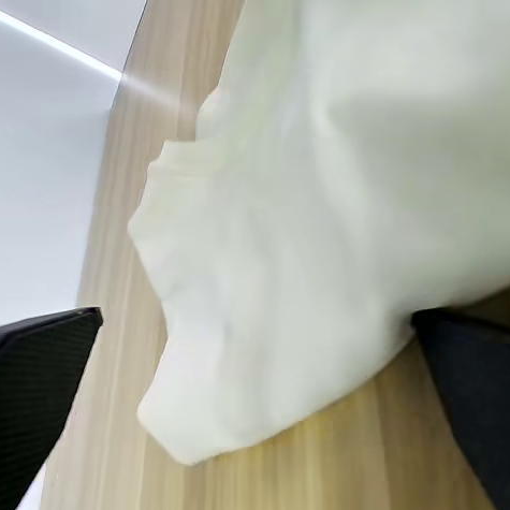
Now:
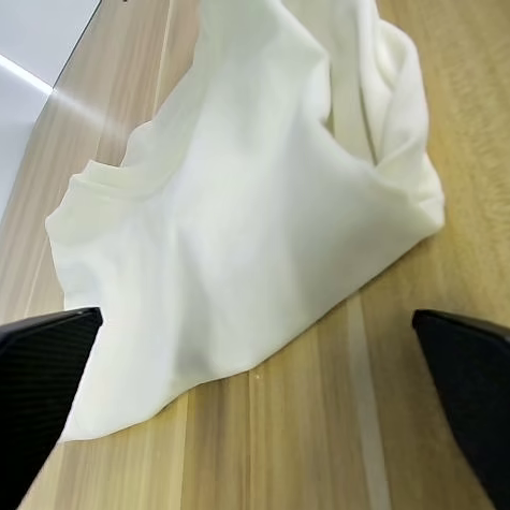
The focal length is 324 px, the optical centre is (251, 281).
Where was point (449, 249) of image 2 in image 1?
out of view
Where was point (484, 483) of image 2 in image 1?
on the gripper
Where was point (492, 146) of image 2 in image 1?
out of view
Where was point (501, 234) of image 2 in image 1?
out of view
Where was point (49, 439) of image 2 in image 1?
on the gripper
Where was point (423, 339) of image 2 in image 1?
on the gripper
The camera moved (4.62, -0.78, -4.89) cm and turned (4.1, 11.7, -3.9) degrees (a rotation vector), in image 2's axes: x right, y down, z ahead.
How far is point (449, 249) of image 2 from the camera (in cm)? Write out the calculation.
Same point in image 1: out of view, so can't triangulate
Depth by eye: about 9.7 cm
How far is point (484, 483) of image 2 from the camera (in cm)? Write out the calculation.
Same point in image 1: it moves with the camera, so can't triangulate
Depth by eye: about 6.9 cm
